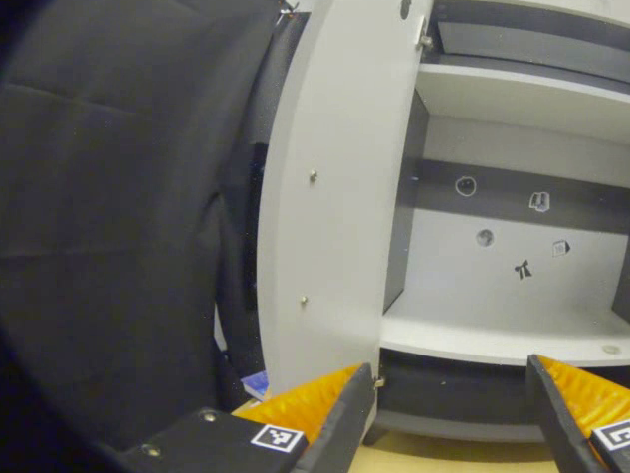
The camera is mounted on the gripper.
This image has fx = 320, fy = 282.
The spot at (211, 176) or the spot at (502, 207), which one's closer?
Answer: spot at (502, 207)
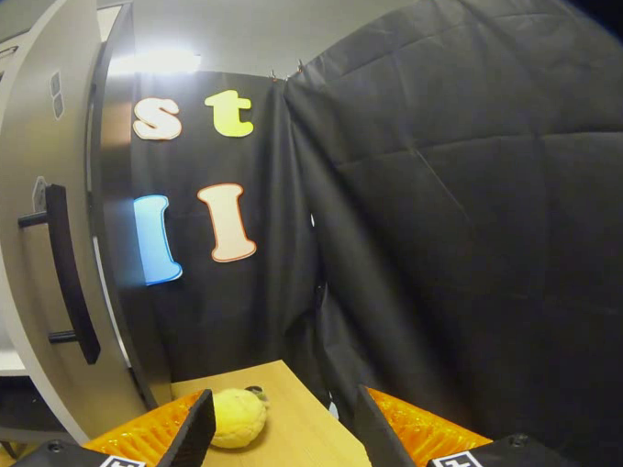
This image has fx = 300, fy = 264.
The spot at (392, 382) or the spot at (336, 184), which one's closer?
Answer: spot at (392, 382)
